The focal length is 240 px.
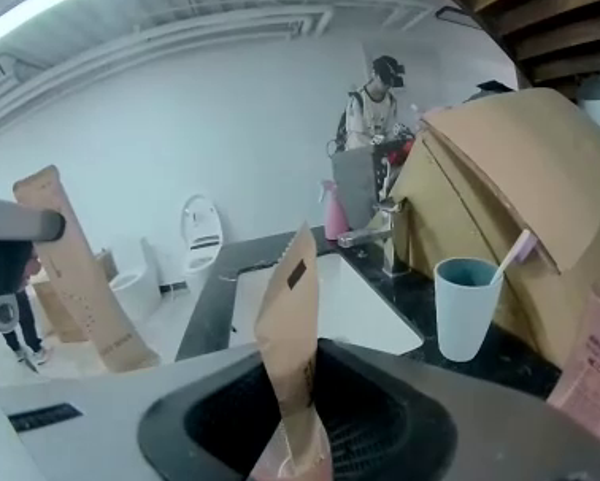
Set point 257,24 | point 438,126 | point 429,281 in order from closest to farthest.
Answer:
point 438,126 → point 429,281 → point 257,24

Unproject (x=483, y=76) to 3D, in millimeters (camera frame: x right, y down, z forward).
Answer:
(2647, -2301, 2444)

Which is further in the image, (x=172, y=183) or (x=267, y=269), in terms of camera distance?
(x=172, y=183)

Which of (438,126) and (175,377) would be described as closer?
(175,377)

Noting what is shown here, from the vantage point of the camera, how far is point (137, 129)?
2.02 meters

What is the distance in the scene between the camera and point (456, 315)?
0.25m

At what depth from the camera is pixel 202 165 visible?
225.8 centimetres

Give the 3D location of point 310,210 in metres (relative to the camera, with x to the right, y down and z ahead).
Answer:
(0.114, -0.332, 2.618)

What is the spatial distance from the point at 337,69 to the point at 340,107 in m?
0.45

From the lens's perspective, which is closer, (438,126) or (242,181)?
(438,126)

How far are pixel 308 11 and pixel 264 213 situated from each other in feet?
6.74

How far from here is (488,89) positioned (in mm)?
943

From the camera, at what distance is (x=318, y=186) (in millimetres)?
2562

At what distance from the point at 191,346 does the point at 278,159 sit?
7.379 ft

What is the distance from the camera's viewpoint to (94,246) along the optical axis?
7.271ft

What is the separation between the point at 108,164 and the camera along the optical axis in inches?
80.49

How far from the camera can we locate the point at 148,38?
1.50 meters

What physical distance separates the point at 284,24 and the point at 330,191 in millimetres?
2325

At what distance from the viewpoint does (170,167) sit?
2.19 metres

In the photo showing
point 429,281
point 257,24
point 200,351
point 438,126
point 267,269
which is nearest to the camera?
point 438,126

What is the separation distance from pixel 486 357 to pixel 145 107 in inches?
115.06

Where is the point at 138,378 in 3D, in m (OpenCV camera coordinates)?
(-0.053, 0.047, 0.066)

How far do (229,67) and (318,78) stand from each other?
0.95 meters
